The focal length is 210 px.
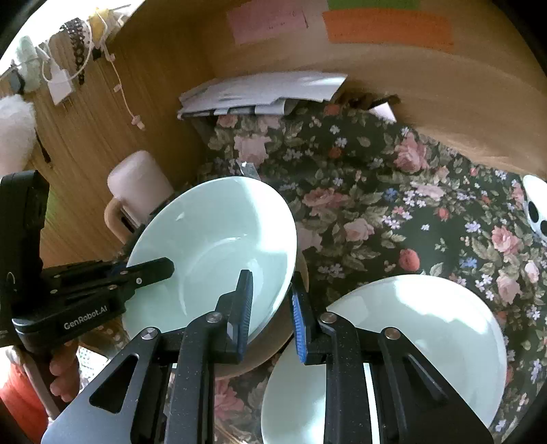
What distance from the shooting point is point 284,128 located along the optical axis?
258mm

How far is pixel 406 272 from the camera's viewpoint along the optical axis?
0.576 feet

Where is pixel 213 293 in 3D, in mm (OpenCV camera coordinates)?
(-47, 58, 172)

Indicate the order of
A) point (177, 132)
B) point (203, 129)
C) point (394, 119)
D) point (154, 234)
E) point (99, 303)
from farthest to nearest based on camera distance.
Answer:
point (203, 129), point (177, 132), point (394, 119), point (154, 234), point (99, 303)

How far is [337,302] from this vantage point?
0.148 metres

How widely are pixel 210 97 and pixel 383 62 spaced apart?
28.4cm

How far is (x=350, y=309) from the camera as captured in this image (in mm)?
145

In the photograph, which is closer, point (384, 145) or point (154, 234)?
point (154, 234)

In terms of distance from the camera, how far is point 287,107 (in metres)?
0.221

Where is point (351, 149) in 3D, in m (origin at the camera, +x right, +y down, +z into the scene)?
(0.111, -0.103, 0.252)

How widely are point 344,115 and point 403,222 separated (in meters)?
0.151

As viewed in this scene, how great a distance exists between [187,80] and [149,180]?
0.236m

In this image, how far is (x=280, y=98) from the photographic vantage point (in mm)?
208

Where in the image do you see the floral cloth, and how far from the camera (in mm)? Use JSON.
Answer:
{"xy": [392, 204], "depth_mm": 234}

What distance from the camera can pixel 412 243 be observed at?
0.636 feet

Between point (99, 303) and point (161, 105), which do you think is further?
point (161, 105)

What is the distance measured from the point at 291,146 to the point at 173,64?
0.952 ft

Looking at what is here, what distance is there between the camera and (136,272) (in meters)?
0.135
